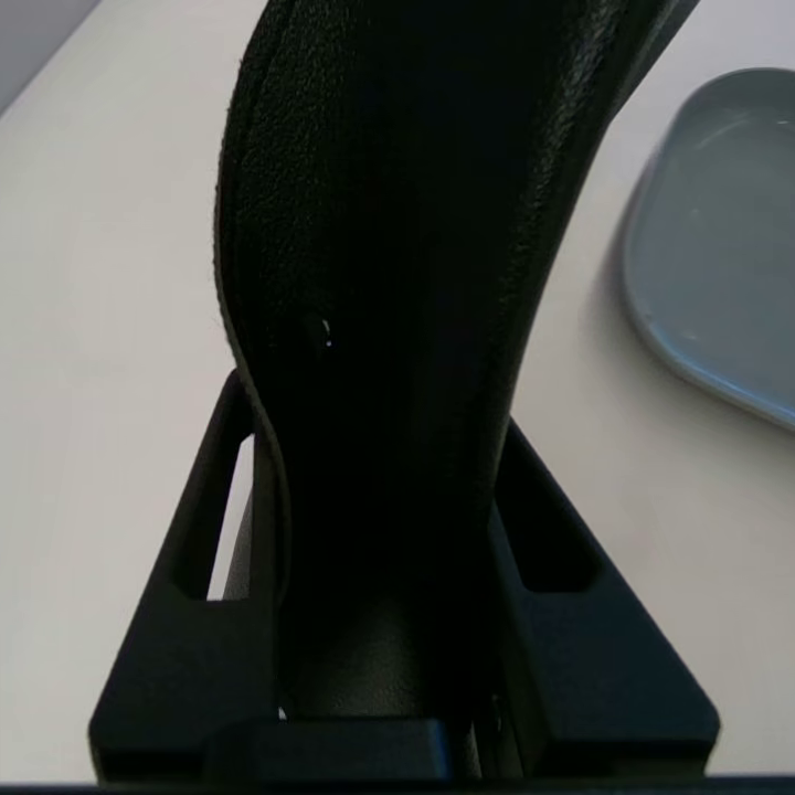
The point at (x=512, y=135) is 18 cm above the table.
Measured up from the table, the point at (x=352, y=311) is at 17 cm.
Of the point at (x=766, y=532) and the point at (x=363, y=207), the point at (x=363, y=207) is higher.
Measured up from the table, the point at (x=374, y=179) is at 18 cm.
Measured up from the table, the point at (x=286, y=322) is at 17 cm.
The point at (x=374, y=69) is 18 cm above the table.
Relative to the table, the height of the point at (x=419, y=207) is 18 cm.
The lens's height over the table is 24 cm.
